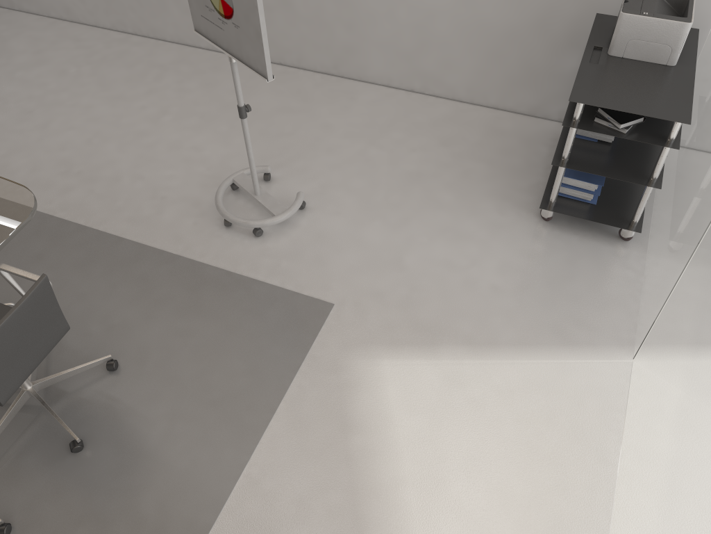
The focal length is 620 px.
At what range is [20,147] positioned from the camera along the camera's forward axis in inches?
170

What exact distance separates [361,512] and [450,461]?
45 cm

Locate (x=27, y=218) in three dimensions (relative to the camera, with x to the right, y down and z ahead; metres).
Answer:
(-1.47, -0.22, 2.76)

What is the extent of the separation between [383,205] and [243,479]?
6.11ft

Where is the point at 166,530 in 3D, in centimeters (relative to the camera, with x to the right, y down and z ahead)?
(-78, 108, 254)

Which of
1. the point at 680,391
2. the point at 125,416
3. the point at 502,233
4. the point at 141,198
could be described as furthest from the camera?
the point at 141,198

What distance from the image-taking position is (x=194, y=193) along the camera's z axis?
3942 mm

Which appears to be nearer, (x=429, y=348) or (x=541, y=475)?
(x=541, y=475)

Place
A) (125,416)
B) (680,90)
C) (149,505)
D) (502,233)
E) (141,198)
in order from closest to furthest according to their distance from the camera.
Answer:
(149,505)
(125,416)
(680,90)
(502,233)
(141,198)

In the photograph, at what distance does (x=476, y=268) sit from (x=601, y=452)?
3.83ft

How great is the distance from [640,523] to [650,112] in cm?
189

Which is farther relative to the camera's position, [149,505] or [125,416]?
[125,416]

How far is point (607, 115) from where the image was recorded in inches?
123

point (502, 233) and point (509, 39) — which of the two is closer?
point (502, 233)

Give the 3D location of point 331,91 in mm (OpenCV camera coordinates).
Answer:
(-183, -1337, 4697)

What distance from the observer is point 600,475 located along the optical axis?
2656 mm

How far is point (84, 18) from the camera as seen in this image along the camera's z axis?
5.45 m

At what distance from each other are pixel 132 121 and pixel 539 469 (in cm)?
360

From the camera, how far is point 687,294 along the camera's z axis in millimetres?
2375

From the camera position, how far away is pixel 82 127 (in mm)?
4450

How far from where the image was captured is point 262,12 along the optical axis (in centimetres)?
267

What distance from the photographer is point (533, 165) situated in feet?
13.3

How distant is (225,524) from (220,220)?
1846mm
